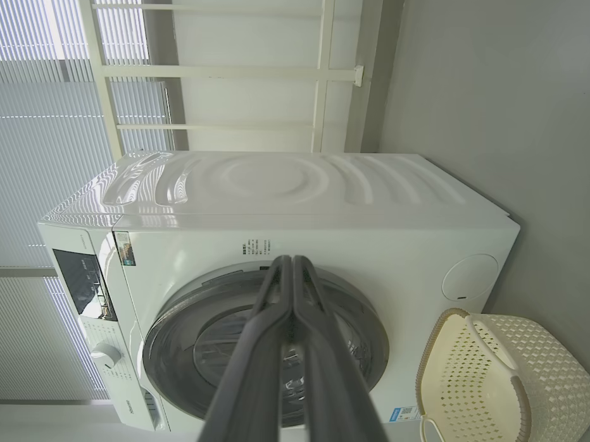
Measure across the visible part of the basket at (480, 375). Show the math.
Physical span ≈ 26.4 cm
Edges: (417, 375), (589, 375)
Span in pixels = 589 − 417 = 172 px
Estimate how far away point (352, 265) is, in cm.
50.7
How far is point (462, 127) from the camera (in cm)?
69.5
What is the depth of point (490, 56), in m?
0.60
